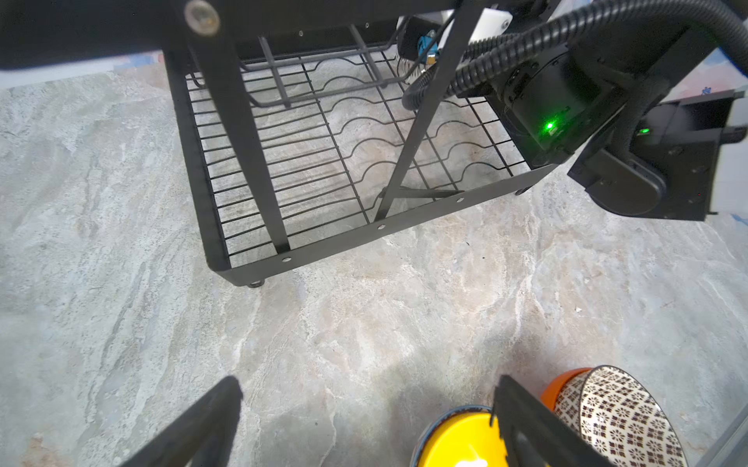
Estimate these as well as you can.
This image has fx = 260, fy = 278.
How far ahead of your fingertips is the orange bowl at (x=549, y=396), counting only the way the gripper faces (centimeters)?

9.3

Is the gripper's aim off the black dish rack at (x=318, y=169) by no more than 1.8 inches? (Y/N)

N

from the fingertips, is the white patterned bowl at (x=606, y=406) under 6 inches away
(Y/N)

N

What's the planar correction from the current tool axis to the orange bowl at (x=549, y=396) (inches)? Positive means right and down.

+6.7, +5.6

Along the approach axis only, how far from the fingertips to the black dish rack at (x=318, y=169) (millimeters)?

277

